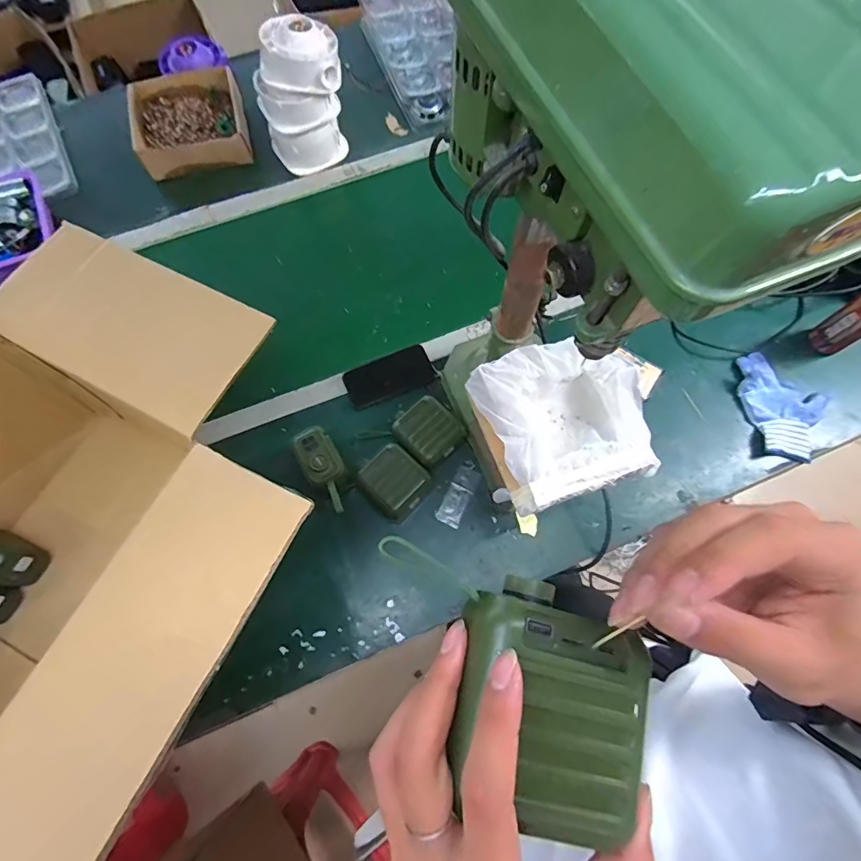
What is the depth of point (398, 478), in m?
0.66
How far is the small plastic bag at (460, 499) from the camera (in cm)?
71.6
